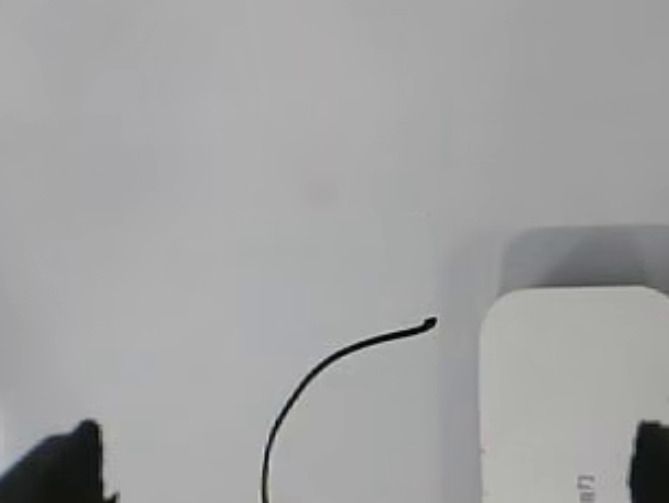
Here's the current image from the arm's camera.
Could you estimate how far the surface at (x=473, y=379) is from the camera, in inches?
Approximately 13.5 in
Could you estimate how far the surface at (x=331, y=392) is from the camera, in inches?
Approximately 14.0 in
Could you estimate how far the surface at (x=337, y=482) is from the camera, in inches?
Approximately 13.9 in
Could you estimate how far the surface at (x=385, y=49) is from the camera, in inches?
Approximately 14.0 in
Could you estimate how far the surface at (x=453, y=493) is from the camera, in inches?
Approximately 13.5 in
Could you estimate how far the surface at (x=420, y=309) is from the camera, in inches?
Approximately 13.7 in
